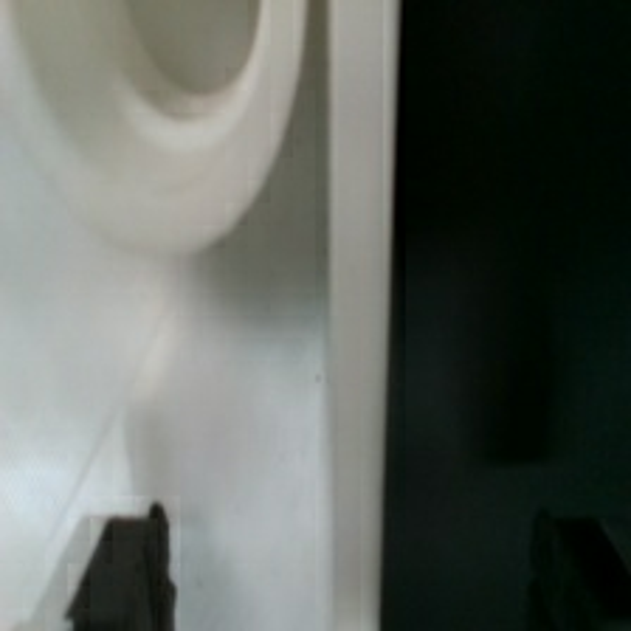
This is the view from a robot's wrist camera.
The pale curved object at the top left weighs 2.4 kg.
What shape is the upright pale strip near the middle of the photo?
Long, straight and narrow
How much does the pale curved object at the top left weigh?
2.4 kg
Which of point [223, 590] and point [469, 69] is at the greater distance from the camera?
point [223, 590]
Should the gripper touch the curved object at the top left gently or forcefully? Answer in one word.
Gently
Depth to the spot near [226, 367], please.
88 millimetres
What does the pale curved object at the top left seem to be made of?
Smooth plastic or ceramic
